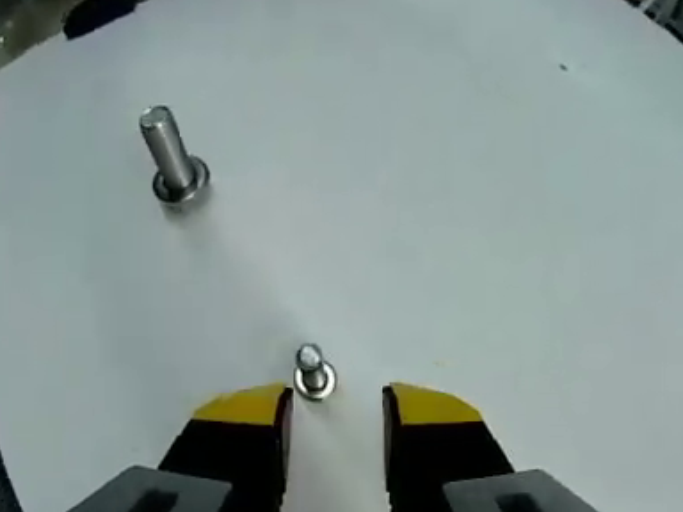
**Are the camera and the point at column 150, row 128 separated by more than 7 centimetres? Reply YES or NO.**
YES

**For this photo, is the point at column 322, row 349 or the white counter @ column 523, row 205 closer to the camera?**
The point at column 322, row 349.

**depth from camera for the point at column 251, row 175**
Estimated at 23.5 centimetres.

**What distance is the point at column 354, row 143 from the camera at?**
Estimated at 25.2 centimetres.

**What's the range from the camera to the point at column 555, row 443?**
Around 16.1 centimetres.

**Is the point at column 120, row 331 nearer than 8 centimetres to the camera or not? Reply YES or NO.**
NO

